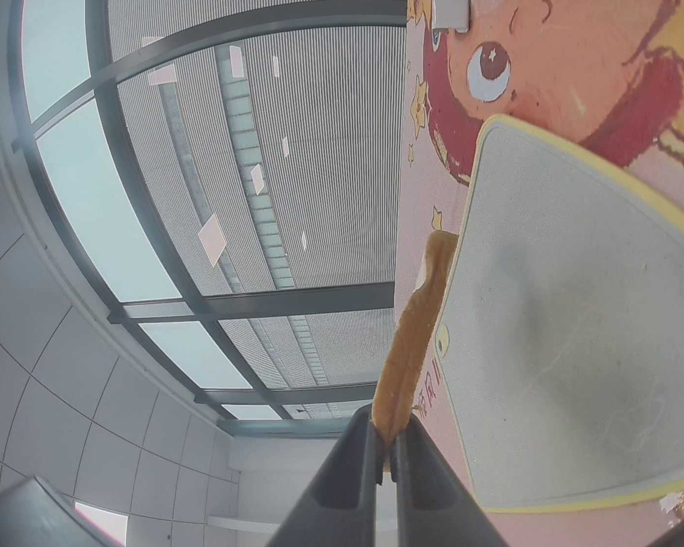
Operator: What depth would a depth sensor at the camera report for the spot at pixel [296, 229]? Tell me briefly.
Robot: Depth: 1.41 meters.
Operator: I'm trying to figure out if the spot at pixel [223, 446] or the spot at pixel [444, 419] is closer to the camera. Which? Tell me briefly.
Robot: That would be the spot at pixel [444, 419].
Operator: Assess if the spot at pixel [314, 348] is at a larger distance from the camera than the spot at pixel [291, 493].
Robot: No.
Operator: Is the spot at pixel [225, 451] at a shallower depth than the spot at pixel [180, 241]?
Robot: No.
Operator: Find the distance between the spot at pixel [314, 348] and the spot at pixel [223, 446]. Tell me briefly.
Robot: Roughly 2.27 meters in a straight line.
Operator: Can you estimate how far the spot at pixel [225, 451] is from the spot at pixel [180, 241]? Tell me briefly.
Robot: Approximately 2.95 meters.
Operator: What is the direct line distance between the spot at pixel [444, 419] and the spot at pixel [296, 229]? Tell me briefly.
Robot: approx 1.27 meters
